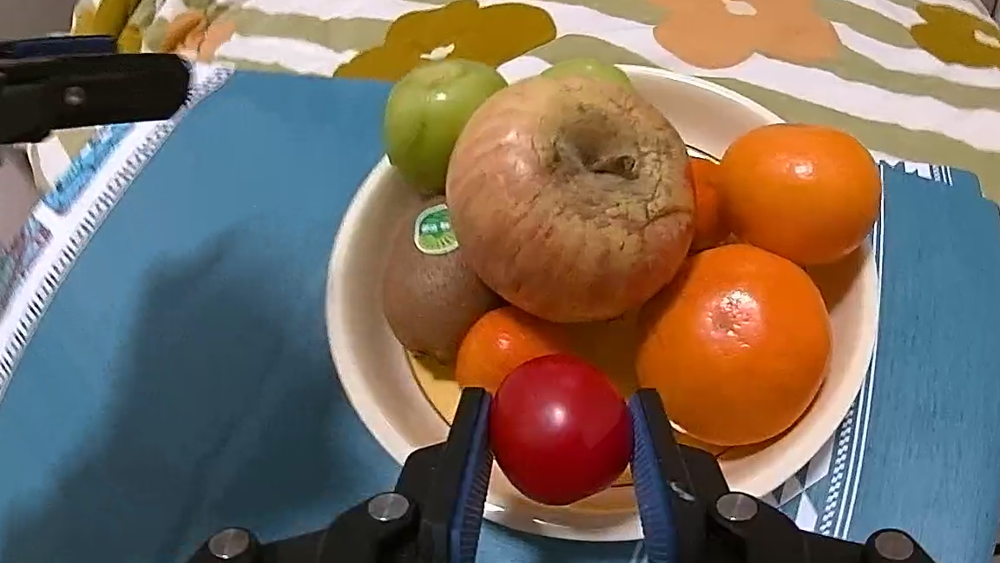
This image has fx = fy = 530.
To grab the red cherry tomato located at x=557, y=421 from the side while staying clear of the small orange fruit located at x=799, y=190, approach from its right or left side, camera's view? Left
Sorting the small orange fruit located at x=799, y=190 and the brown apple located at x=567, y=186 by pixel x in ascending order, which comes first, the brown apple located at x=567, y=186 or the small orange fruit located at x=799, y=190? The brown apple
